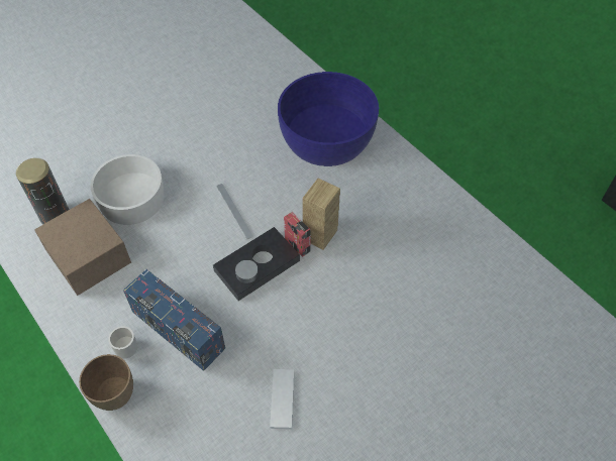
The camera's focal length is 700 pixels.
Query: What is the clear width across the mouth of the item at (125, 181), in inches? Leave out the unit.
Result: 4.5
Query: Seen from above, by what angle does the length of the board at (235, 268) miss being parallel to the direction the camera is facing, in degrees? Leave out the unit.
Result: 52
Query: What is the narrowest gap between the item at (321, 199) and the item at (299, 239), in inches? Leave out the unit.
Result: 0.2
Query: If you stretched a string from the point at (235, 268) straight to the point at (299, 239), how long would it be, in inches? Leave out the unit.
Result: 4.5
